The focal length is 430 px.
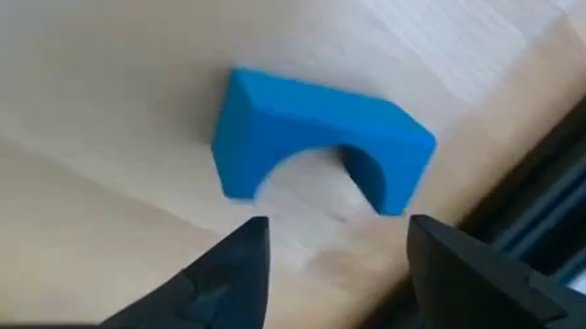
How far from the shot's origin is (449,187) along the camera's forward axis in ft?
0.606

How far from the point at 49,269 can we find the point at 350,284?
0.403 ft

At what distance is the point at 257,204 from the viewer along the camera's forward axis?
0.526ft

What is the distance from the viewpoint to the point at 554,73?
170 mm

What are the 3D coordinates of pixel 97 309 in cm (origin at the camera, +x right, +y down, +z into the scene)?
(-7.4, 5.5, 16.3)

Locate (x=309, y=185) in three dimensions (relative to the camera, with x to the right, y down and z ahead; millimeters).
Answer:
(6, 8, 163)

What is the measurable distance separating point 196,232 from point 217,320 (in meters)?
0.099

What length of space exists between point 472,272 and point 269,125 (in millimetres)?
62

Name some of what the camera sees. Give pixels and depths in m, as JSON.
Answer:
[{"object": "blue arch block", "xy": [316, 137], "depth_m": 0.120}]

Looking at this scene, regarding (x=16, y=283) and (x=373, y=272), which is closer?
(x=16, y=283)

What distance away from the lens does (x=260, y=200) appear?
6.28 inches

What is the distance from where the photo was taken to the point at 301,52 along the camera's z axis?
13.6cm

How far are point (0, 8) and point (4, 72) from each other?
17mm

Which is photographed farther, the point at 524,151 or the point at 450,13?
the point at 524,151

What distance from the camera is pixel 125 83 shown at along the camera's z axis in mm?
125

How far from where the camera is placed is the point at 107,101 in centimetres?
12.6

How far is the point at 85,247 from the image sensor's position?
148 mm
